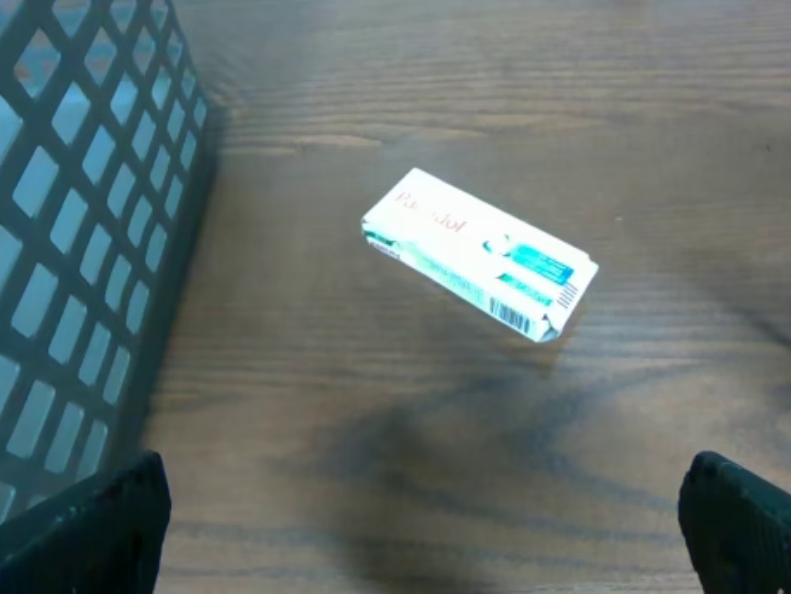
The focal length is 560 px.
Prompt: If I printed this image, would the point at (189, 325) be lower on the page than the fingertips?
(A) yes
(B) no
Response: B

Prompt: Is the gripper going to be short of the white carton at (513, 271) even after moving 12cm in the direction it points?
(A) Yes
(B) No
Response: A

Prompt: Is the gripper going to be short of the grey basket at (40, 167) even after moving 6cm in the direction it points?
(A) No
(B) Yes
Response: B

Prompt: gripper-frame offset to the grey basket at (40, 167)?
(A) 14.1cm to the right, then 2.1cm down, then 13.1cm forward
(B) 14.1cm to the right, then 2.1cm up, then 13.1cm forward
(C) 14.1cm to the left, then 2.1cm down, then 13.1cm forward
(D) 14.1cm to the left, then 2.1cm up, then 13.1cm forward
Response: D

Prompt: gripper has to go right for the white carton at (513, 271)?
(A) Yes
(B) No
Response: A

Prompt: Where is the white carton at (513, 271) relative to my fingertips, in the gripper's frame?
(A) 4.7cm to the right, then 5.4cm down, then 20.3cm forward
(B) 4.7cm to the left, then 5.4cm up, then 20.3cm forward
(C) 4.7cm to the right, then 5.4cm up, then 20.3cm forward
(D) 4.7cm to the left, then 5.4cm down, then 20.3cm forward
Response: A

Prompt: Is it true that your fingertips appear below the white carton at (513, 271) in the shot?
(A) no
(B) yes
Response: B

